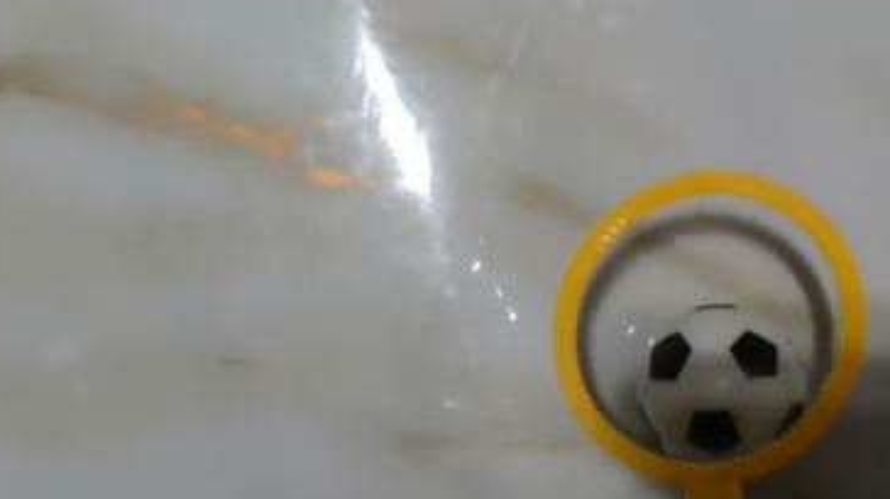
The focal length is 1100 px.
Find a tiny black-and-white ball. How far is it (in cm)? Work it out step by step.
Pixel: (722, 385)
Edge pixels: (655, 433), (785, 336)
Size in the image = √((785 − 655)² + (433 − 336)²) = 162 px
Real size ≈ 3.3 cm
Distance = focal length × real size / size in the image = 1100 × 3.3 / 162 = 22.4 cm
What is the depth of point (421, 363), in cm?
25.3
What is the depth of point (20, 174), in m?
0.249
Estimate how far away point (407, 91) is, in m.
0.250
